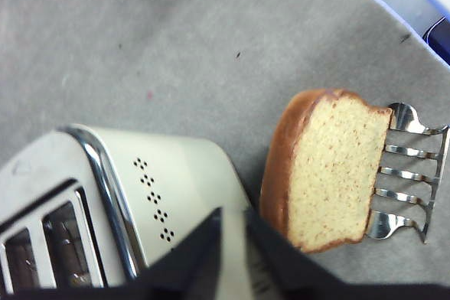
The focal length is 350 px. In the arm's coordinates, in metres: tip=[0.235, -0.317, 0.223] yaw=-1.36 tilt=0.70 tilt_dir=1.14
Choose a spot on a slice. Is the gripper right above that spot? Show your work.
Slice: pixel (324, 153)
Going straight down, the gripper lands at: (339, 192)
Error right in the image ≈ 0.000 m
Error up in the image ≈ 0.027 m
Image right, in the arm's axes = (cos(yaw), sin(yaw)) = (cos(-1.36), sin(-1.36)) = (0.209, -0.978)
Image up, in the arm's axes = (-sin(yaw), cos(yaw)) = (0.978, 0.209)
Move = error right · image right + error up · image up = 0.000 · (0.209, -0.978) + 0.027 · (0.978, 0.209) = (0.026, 0.006) m
New position = tip + move = (0.235, -0.317) + (0.026, 0.006) = (0.261, -0.311) m
Length of the move = √(0.026² + 0.006²) = 0.027 m
Lined up (within 0.02 m)? 0.027 ≥ 0.02, so no
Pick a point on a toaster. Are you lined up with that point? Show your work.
Toaster: pixel (92, 203)
Going straight down, the gripper lands at: (339, 192)
Error right in the image ≈ -0.121 m
Error up in the image ≈ -0.004 m
Image right, in the arm's axes = (cos(yaw), sin(yaw)) = (cos(-1.36), sin(-1.36)) = (0.209, -0.978)
Image up, in the arm's axes = (-sin(yaw), cos(yaw)) = (0.978, 0.209)
Move = error right · image right + error up · image up = -0.121 · (0.209, -0.978) + (-0.004) · (0.978, 0.209) = (-0.029, 0.118) m
New position = tip + move = (0.235, -0.317) + (-0.029, 0.118) = (0.206, -0.199) m
Length of the move = √((-0.029)² + 0.118²) = 0.122 m
Lined up (within 0.02 m)? 0.122 ≥ 0.02, so no
